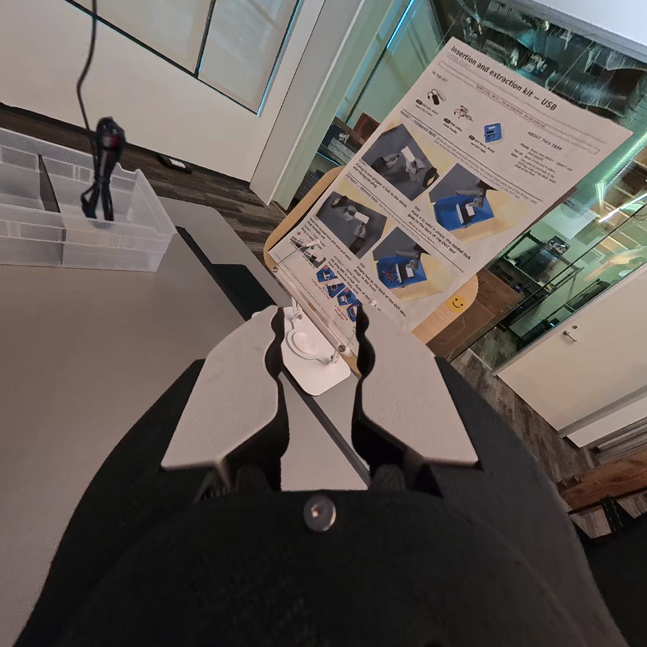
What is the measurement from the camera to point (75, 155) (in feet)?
1.558

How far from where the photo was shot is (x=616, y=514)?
5.180 feet

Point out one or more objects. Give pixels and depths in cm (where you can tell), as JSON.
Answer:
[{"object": "white stand", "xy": [317, 379], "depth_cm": 55.9}, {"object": "clear plastic divided bin", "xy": [80, 224]}, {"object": "grey table", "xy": [105, 350], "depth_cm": 37.1}, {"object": "bundled black cable", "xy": [103, 168]}]

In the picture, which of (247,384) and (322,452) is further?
(322,452)

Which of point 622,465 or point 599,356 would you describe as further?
point 599,356

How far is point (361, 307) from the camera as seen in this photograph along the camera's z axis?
123 mm

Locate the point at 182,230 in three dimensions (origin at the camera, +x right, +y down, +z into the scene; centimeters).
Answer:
(-34.7, -22.9, 66.7)

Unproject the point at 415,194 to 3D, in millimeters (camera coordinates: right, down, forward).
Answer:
(144, -202, 425)

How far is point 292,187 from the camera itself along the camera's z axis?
11.625 ft

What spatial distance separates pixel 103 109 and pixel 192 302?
8.983 feet

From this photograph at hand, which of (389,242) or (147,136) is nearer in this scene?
(389,242)

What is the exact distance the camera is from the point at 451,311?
1.317 ft

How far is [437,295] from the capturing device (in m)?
0.400

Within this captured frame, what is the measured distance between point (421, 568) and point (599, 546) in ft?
2.765

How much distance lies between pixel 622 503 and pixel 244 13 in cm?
573.8

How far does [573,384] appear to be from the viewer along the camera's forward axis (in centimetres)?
314.6

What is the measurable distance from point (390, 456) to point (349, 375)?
571 mm

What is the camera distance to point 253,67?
2.657m
